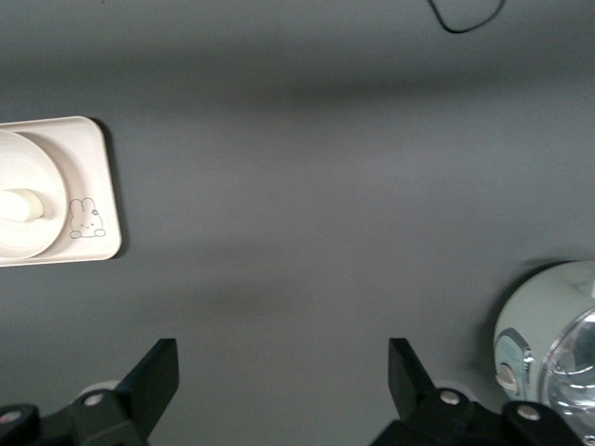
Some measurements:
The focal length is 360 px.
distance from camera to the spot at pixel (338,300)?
About 572 millimeters.
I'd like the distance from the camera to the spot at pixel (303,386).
That's 603 millimeters.
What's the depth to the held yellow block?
I can't find the held yellow block in this picture.
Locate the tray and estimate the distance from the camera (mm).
(93,181), 559 millimeters
